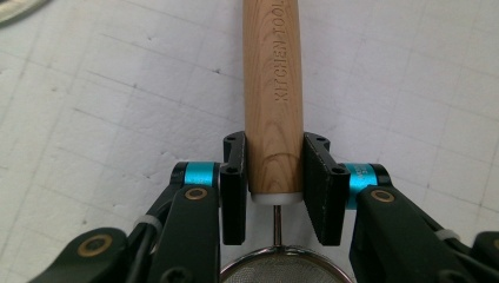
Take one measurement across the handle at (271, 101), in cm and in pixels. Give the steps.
True size ~ 1.9 cm
Edges: (244, 102), (301, 101)
Size in pixels = sqrt((301 - 244)**2 + (102 - 101)**2) = 57 px
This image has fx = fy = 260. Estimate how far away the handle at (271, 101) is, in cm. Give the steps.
Distance from the camera = focal length * true size / size in pixels = 260 * 1.9 / 57 = 8.7 cm
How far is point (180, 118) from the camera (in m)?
0.118
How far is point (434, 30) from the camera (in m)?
0.119
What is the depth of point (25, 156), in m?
0.119
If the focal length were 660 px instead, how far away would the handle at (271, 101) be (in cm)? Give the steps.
Distance from the camera = focal length * true size / size in pixels = 660 * 1.9 / 57 = 22.0 cm
